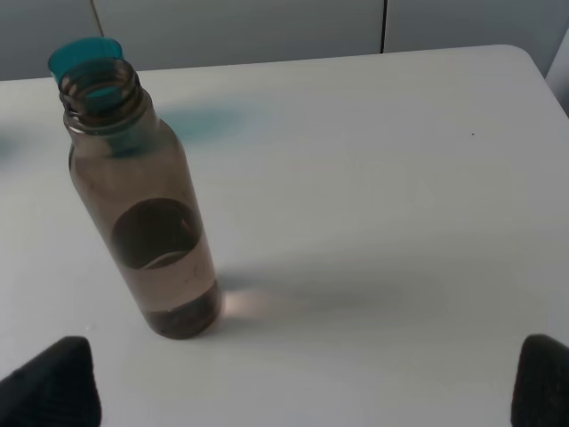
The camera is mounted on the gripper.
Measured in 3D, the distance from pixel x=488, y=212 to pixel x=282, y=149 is 21 centimeters.
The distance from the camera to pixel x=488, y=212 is 50 centimeters.
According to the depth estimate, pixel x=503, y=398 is 38 centimeters from the camera.
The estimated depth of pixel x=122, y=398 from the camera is 40 centimeters.
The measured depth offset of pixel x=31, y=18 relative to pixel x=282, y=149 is 20 centimeters.
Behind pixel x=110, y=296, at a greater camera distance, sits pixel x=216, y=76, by 19 centimeters.
